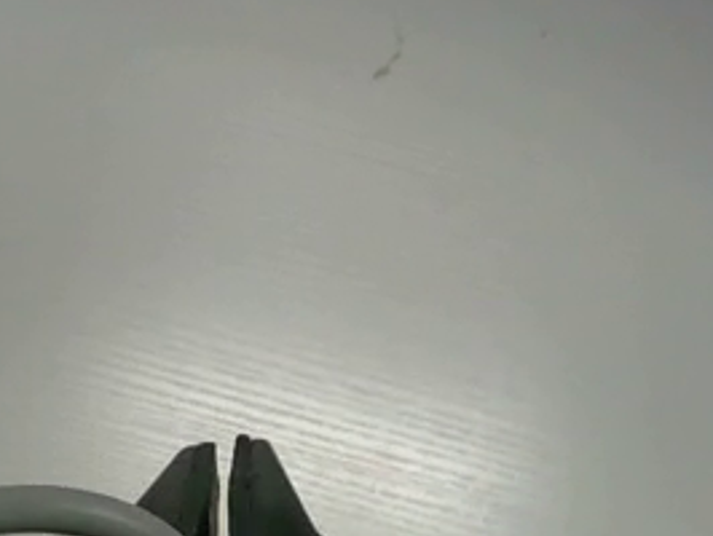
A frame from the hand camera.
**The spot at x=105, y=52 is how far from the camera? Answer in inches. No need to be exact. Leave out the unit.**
17

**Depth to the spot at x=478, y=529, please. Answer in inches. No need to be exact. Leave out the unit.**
16

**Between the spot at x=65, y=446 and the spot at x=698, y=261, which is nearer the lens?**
spot at x=65, y=446

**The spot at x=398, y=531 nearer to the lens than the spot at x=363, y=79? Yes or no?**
Yes.

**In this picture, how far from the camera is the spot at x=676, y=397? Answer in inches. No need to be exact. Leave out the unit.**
18

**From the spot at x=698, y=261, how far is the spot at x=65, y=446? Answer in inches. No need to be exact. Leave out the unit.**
11

